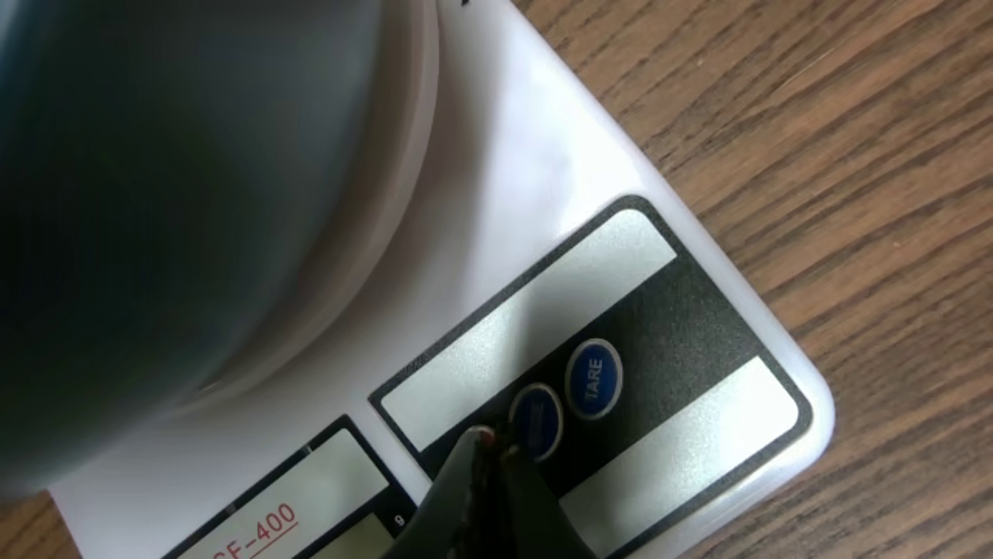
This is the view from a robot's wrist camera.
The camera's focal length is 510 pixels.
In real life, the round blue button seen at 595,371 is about 1.6 cm long.
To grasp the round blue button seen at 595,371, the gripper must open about 1.0 cm.
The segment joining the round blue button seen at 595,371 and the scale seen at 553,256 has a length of 2.4 cm.
